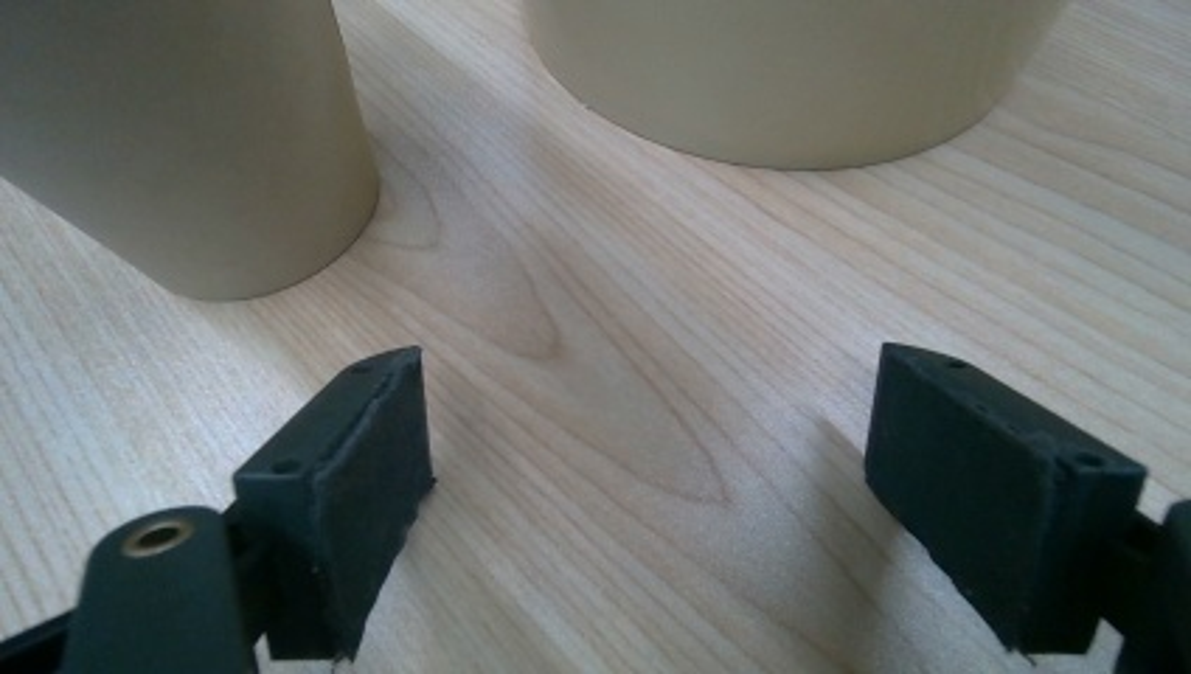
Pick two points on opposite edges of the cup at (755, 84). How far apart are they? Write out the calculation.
True size ~ 10.2 cm
Edge pixels: (566, 84), (1009, 84)
Size in the image = 1009 - 566 = 443 px
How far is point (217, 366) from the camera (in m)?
0.114
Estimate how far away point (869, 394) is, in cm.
11.0
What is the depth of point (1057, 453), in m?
0.059
